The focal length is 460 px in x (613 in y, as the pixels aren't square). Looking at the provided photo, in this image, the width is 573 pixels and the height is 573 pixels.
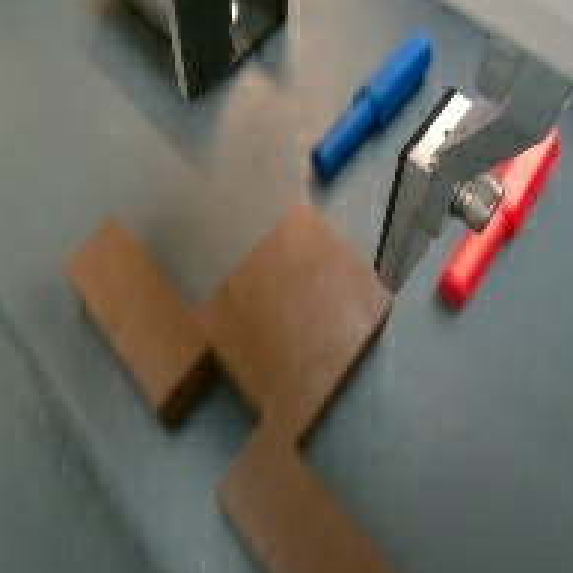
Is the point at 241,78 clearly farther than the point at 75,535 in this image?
Yes

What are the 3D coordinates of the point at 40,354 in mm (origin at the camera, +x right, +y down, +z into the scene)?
(-123, 26, 227)

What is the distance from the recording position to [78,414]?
217 millimetres

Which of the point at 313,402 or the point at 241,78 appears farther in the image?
the point at 241,78

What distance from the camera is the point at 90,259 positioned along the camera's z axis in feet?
0.698

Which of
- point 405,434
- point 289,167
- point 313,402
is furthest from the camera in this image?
point 289,167

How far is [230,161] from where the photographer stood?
274mm

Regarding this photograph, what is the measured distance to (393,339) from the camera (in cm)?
23.6

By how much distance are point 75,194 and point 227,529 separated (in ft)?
0.540

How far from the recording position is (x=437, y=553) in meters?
0.201

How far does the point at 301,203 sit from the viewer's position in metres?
0.228

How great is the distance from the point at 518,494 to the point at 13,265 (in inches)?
10.38

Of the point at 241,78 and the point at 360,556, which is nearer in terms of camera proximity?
the point at 360,556

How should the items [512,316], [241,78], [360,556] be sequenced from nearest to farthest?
[360,556], [512,316], [241,78]

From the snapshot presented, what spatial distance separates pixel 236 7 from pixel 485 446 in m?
0.257

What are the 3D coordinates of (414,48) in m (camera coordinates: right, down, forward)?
(0.079, -0.111, 0.285)

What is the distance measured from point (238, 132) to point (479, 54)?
17.1 centimetres

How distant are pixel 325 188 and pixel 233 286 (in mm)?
87

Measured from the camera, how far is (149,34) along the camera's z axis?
0.314 meters

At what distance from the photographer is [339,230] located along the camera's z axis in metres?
0.259

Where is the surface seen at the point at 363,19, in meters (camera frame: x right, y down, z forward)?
(0.055, -0.143, 0.325)

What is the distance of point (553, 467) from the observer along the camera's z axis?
0.216 meters

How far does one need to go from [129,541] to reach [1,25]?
0.946ft
